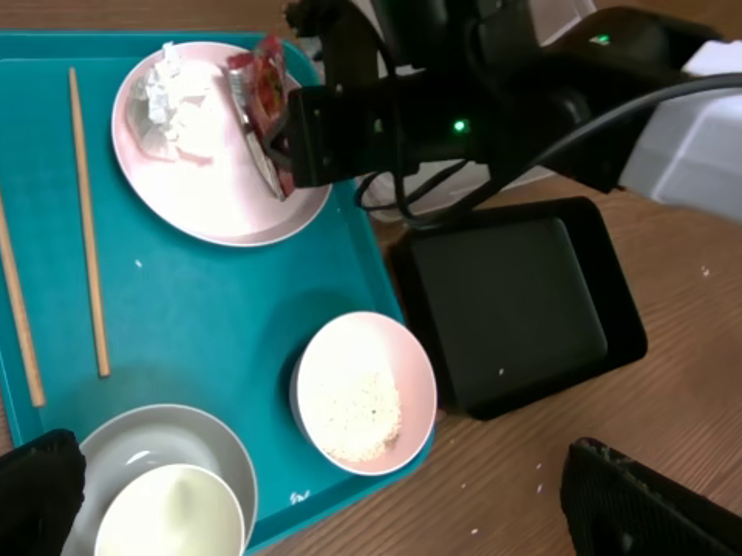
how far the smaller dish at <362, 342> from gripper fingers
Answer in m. approx. 0.325 m
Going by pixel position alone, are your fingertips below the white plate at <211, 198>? yes
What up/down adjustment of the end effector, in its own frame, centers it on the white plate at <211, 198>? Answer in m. down 0.049 m
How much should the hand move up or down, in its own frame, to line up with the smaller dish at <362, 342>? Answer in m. down 0.159 m
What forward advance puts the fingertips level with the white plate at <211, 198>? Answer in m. approx. 0.326 m
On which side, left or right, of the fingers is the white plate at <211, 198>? left
